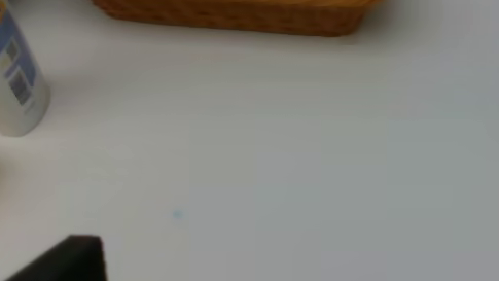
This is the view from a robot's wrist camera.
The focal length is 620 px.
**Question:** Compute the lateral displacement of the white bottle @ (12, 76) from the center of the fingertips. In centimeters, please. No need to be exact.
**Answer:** left by 22 centimeters

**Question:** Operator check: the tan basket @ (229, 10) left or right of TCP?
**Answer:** left

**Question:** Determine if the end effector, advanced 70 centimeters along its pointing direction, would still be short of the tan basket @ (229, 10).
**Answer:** no

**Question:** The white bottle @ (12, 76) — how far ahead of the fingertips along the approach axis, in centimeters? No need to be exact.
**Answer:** ~33 centimeters

